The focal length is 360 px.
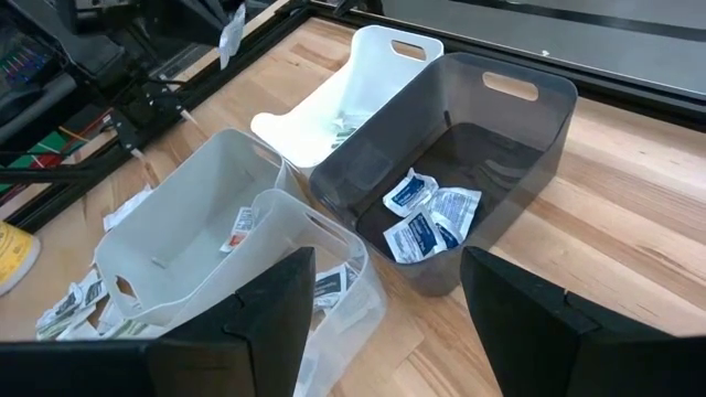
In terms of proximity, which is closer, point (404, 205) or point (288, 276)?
point (288, 276)

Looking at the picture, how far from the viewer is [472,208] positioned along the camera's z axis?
1.038 ft

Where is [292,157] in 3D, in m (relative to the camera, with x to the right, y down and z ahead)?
(-0.063, -0.039, 0.337)

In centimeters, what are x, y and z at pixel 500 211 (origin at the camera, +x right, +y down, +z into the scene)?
(10.7, 0.9, 27.2)

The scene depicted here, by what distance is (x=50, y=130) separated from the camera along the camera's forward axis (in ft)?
2.701

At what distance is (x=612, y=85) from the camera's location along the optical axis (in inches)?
13.11

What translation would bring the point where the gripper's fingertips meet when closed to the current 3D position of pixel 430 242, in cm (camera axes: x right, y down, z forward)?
(5.0, 1.9, 19.8)

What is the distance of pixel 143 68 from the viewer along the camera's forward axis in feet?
1.972

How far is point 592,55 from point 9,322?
6.805 feet

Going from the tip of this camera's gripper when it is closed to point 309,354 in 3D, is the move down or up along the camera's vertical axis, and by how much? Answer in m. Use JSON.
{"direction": "down", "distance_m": 0.083}

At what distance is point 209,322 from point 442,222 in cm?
27.2

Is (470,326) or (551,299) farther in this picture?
(470,326)

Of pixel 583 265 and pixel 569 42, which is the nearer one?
pixel 583 265

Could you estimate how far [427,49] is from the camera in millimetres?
378

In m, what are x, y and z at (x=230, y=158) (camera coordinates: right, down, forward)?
(-0.156, -0.049, 0.431)

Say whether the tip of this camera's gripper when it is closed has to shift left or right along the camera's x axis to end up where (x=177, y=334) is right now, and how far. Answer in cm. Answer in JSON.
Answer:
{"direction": "left", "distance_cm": 4.0}

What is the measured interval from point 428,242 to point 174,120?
0.553 m

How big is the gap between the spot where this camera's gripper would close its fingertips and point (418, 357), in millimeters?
196

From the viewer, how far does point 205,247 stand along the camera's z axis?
0.424 m

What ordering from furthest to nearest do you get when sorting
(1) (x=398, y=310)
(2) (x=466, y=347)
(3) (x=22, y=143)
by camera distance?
(3) (x=22, y=143), (1) (x=398, y=310), (2) (x=466, y=347)

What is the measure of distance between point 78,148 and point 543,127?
0.847 metres

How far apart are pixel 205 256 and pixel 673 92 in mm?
490

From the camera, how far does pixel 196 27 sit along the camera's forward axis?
31.7 cm

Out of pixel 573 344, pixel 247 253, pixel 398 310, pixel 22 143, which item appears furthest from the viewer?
pixel 22 143

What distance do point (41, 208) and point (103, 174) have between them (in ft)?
0.359

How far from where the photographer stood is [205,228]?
0.440 metres

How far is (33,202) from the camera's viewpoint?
620 millimetres
